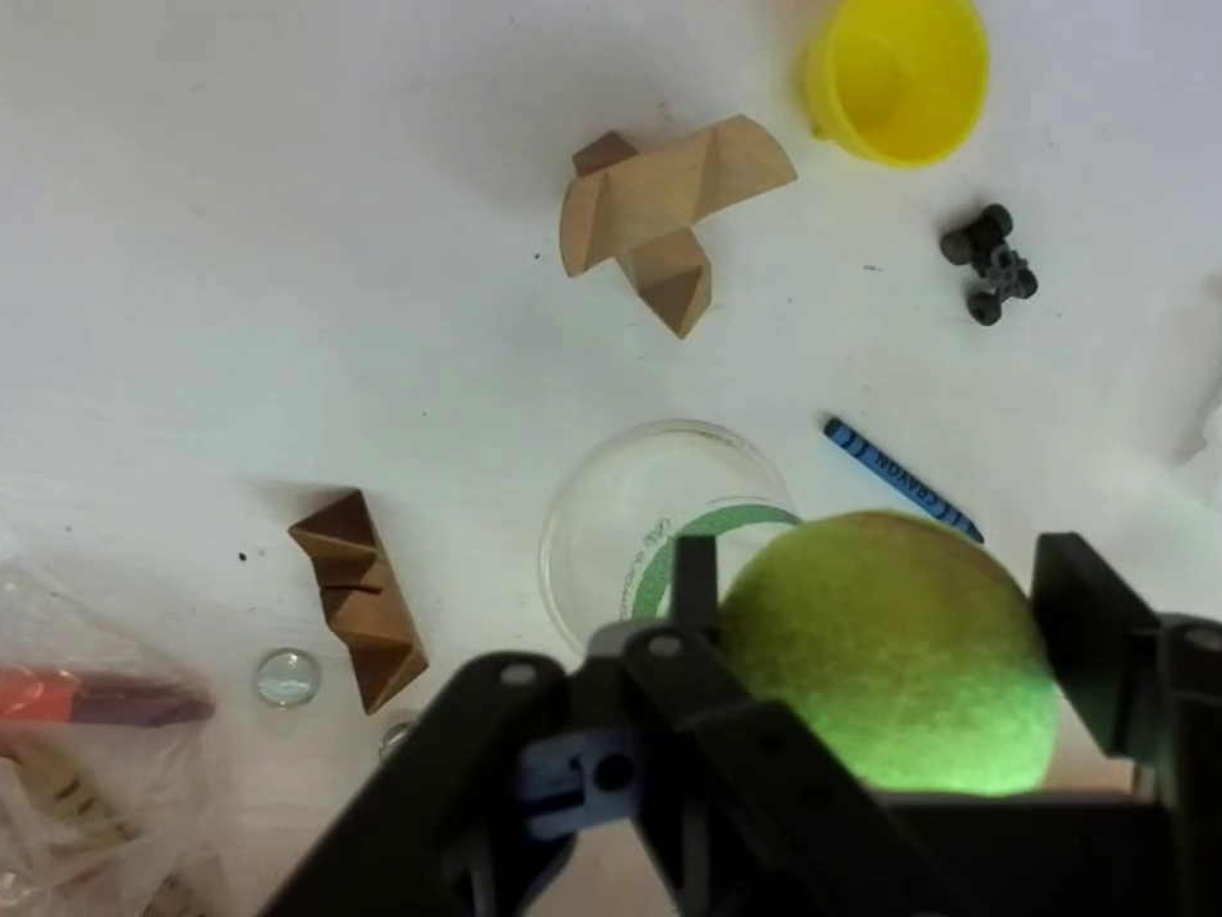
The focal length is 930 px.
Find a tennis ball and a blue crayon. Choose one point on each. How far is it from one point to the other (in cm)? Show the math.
Tennis ball: at (877, 615), depth ~ 14.2 cm
Blue crayon: at (838, 431), depth ~ 33.6 cm
Difference in the image plane ~ 4.1 cm
Depth difference = 33.6 - 14.2 = 19.4 cm
Distance = sqrt(difference in the image plane**2 + depth difference**2) = sqrt(4.1**2 + 19.4**2) = 19.8 cm
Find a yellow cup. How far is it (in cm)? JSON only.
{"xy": [894, 80], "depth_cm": 31.5}
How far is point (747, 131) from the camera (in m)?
0.26
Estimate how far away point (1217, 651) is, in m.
0.12
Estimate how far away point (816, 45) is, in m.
0.30
